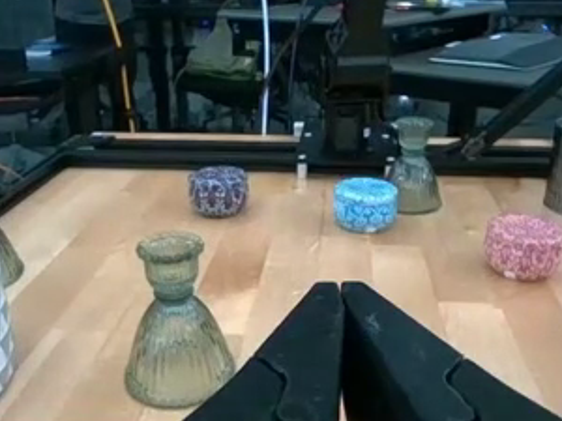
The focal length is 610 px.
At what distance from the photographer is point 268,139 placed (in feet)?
2.850

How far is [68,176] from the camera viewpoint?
2.517 ft

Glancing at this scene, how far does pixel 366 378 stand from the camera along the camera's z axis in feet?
0.271

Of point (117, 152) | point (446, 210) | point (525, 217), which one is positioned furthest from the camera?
point (117, 152)

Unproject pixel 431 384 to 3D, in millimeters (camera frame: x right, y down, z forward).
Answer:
(17, 19, 68)

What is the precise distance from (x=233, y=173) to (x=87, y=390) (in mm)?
310

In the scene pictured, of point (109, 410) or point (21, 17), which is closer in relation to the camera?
point (109, 410)

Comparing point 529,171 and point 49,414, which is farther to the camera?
point 529,171

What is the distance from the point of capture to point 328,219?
634 millimetres

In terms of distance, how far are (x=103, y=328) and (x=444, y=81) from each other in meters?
0.858

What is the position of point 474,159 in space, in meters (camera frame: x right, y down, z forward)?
(0.245, -0.064, 0.767)

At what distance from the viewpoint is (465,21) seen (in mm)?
1460

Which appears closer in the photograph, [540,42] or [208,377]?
[208,377]

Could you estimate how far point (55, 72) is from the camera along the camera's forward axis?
2.119 meters

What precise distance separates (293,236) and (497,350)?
0.235 m

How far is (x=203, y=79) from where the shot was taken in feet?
10.081

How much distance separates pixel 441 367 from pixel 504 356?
1.225 ft

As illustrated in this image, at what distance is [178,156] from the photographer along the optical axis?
2.662 ft

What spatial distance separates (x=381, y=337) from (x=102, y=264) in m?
0.489

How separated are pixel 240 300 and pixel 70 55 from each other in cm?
217.0

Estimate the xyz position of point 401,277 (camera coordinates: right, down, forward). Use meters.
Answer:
(0.102, 0.057, 0.515)

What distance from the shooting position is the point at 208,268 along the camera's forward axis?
1.756 feet

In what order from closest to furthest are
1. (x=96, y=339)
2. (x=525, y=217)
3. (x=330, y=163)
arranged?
(x=96, y=339)
(x=525, y=217)
(x=330, y=163)
